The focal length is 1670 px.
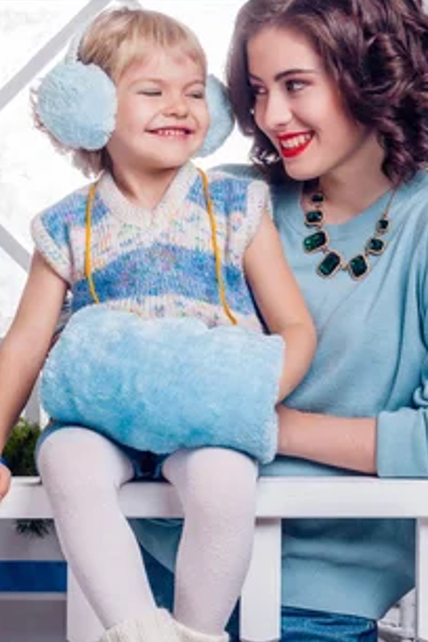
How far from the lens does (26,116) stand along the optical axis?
381cm

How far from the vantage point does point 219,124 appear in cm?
189

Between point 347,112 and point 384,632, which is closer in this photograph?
point 347,112

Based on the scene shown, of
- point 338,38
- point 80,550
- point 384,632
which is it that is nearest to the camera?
point 80,550

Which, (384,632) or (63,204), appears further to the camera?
(384,632)

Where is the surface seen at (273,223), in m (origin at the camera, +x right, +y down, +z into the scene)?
(0.07, -0.11, 1.85)

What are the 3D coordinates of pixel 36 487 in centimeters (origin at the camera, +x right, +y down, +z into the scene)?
(-18, 16, 165)

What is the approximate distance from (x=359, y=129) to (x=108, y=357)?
42cm

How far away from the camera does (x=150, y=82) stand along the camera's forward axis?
1833mm

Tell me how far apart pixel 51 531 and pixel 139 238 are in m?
1.67

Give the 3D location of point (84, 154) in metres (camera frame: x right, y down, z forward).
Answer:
(-0.14, -0.19, 1.88)

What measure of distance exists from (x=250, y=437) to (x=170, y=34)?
20.4 inches

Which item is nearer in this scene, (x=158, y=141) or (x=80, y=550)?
(x=80, y=550)

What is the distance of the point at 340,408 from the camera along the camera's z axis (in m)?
1.77

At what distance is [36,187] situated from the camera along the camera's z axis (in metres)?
3.82

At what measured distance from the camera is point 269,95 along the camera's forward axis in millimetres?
1828

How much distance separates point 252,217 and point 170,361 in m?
0.26

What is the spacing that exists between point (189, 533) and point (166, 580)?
0.30 meters

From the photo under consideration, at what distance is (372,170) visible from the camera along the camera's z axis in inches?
73.1

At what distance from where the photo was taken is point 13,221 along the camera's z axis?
12.5 feet

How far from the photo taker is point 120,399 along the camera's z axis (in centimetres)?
159

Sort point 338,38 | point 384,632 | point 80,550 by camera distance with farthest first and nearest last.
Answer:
1. point 384,632
2. point 338,38
3. point 80,550

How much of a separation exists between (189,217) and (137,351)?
244 mm
